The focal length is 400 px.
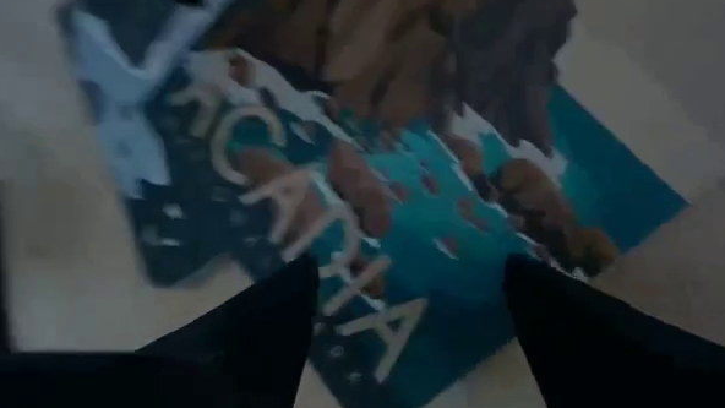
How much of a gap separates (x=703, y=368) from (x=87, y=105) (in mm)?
244

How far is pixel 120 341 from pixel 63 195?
81 millimetres

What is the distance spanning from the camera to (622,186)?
115mm

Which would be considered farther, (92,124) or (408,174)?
(92,124)

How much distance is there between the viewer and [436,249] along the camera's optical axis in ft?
0.429

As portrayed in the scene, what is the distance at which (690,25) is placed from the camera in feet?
0.371

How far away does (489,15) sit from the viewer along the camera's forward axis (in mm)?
131

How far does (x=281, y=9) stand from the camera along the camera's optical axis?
0.152 meters

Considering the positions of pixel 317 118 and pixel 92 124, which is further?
pixel 92 124

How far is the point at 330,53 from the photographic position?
14.6 centimetres

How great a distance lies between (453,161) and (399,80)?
0.113ft

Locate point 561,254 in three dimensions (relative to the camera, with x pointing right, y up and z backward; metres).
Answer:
(0.060, -0.015, -0.119)

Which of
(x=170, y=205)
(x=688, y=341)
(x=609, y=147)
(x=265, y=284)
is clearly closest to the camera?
(x=688, y=341)

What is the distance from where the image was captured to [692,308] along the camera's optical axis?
107 mm

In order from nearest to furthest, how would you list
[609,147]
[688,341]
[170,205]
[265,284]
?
[688,341] < [265,284] < [609,147] < [170,205]

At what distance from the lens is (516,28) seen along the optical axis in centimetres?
12.9

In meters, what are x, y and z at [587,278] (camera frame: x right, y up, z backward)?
(0.067, -0.022, -0.116)

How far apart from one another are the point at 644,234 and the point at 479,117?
6.0cm

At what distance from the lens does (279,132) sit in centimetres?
15.2

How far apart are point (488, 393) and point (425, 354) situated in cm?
2.2

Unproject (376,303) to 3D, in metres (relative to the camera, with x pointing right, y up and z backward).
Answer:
(0.005, -0.034, -0.136)

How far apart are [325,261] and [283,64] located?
76mm

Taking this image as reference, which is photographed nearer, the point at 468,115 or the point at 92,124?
the point at 468,115
